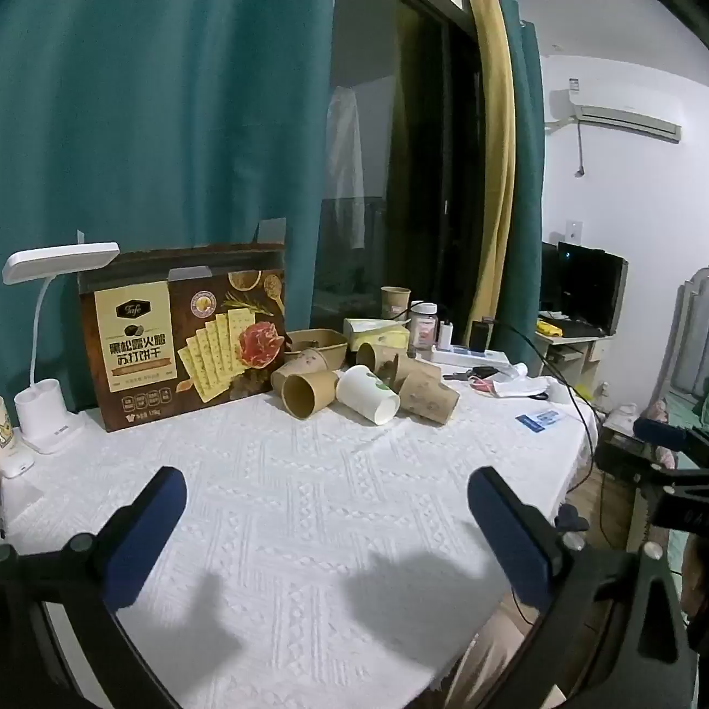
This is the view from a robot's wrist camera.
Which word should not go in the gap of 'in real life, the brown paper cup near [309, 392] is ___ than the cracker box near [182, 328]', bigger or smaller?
bigger
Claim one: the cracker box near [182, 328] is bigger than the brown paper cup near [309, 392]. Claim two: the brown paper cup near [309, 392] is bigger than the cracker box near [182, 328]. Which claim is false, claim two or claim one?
claim two
